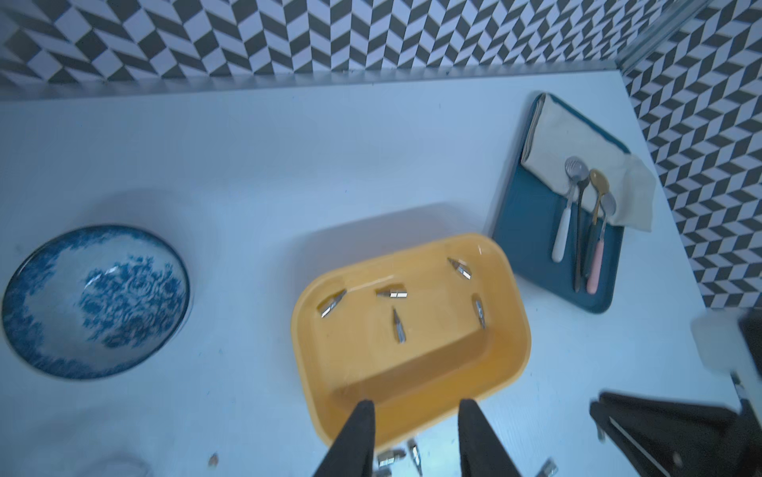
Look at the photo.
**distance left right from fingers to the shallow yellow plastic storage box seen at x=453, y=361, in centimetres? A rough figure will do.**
8 to the right

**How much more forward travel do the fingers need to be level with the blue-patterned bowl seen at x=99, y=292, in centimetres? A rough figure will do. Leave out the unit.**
14

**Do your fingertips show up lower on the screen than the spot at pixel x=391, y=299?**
yes

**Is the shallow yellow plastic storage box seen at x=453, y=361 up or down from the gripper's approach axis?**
down

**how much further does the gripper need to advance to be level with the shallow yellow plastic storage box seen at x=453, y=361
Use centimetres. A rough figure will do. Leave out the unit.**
18

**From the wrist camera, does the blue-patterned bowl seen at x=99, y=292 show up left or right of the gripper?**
left

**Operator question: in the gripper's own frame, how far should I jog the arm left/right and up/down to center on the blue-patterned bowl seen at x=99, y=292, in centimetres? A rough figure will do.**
27 to the left; 6 down

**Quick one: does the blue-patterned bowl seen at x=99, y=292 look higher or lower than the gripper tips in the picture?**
higher

